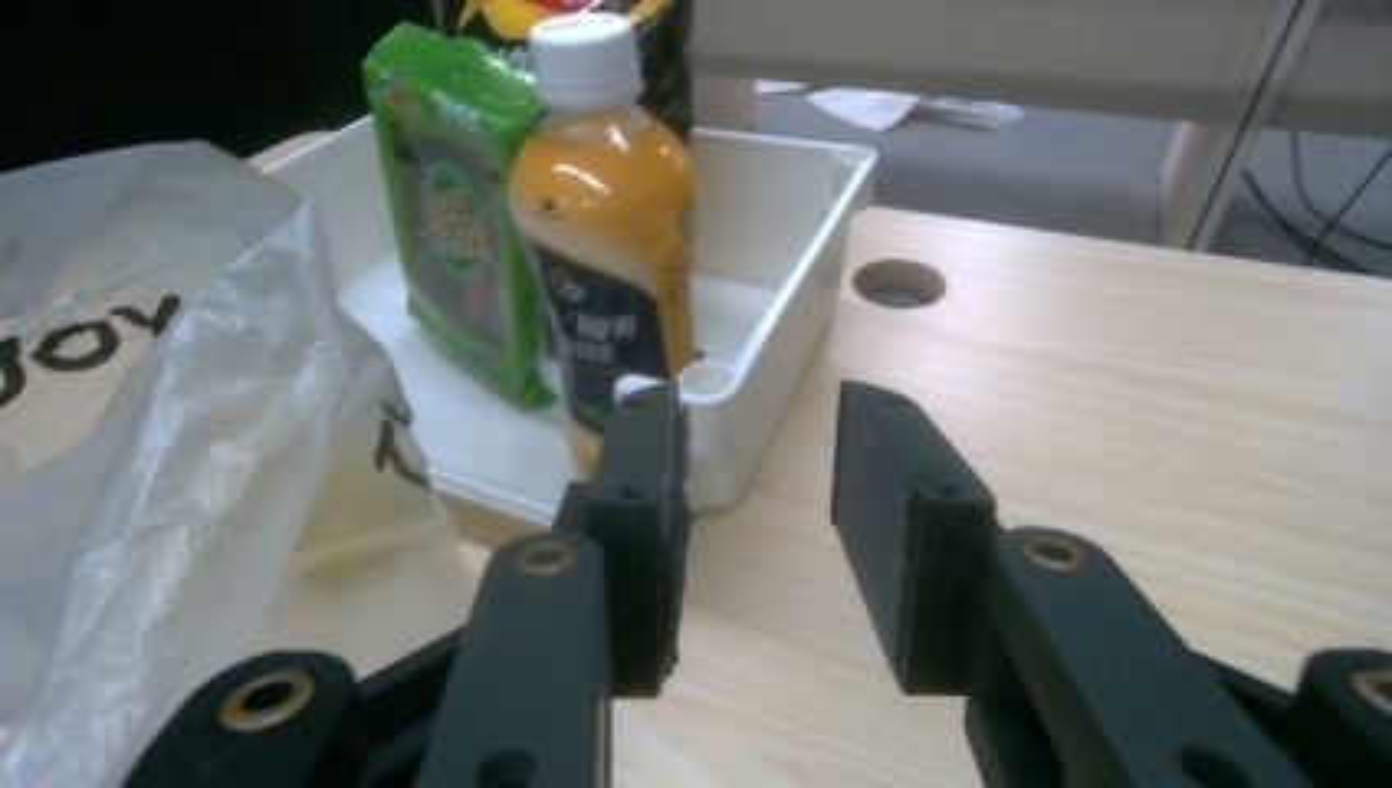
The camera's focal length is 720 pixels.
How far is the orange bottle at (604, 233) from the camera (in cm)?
22.0
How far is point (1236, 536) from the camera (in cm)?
26.1
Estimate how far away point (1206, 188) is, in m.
1.334
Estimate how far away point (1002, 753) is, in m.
0.069
